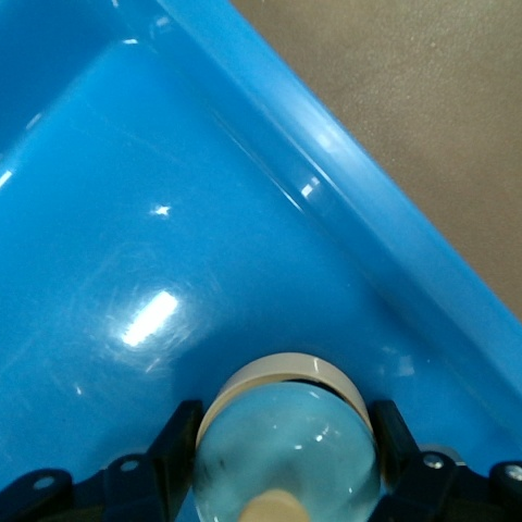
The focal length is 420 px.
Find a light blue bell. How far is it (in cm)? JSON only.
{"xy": [287, 467], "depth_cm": 11.7}
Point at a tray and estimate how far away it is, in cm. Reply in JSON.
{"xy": [96, 216], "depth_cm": 14.6}
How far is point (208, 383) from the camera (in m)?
0.153
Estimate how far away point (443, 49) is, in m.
0.140
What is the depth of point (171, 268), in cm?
14.8
